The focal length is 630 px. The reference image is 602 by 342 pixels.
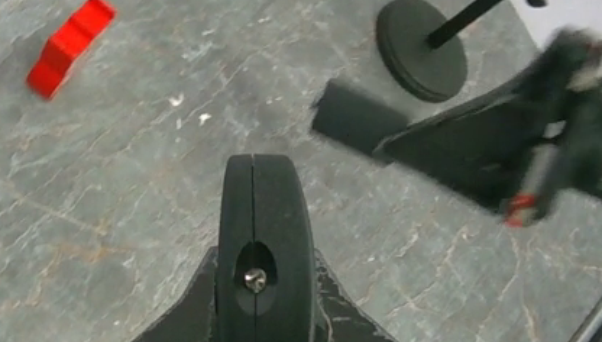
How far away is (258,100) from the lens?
1.669ft

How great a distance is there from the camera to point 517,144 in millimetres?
342

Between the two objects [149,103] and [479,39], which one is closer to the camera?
[149,103]

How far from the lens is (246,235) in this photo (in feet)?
0.278

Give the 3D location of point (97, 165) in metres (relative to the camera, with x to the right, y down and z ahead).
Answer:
(-0.136, -0.003, 0.410)

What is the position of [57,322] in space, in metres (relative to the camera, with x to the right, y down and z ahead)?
(-0.145, 0.090, 0.363)

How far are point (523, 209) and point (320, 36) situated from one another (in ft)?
0.985

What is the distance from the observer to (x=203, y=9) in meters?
0.508

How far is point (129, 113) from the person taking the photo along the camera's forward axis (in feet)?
1.438

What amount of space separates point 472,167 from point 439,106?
0.964 feet

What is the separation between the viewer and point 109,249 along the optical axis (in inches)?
15.61

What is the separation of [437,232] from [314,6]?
23.8cm

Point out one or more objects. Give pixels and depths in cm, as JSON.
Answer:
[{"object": "remote control", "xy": [262, 203], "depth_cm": 8.7}, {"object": "round-based stand", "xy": [421, 51], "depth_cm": 62.9}]

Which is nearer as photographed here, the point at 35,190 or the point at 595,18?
the point at 35,190

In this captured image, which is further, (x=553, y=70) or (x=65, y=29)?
(x=65, y=29)

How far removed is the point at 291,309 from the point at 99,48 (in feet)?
1.313

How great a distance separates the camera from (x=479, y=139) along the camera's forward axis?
0.352 m

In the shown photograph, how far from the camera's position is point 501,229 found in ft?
2.070
